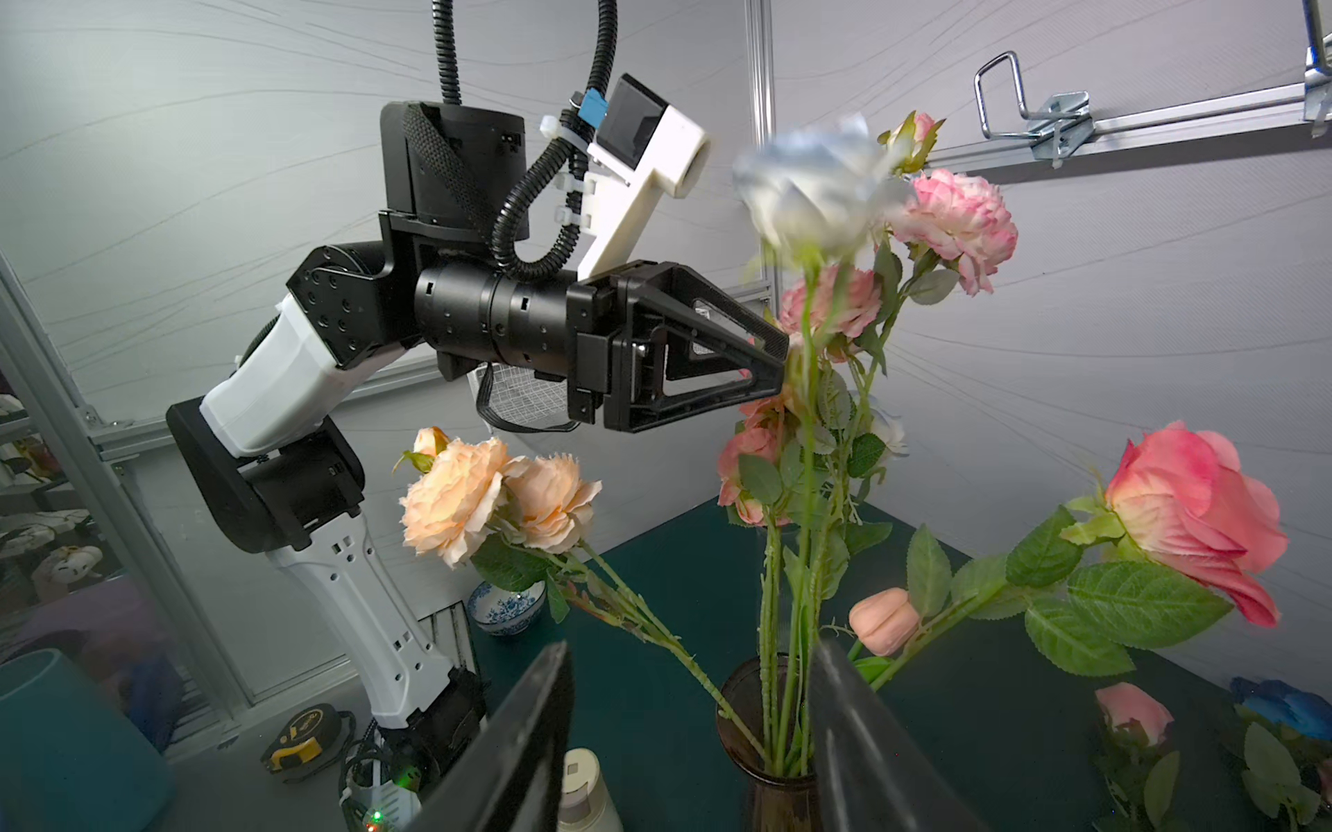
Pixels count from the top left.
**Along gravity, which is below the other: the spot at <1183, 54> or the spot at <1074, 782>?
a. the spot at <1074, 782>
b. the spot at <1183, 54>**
a

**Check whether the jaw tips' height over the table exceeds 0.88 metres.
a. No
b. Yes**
a

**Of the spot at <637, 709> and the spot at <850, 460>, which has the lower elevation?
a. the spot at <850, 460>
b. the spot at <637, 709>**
b

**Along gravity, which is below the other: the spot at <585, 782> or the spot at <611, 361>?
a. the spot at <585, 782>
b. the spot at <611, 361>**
a

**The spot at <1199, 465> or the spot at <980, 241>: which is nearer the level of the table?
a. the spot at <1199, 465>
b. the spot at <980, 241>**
a

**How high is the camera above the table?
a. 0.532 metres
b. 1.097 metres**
a

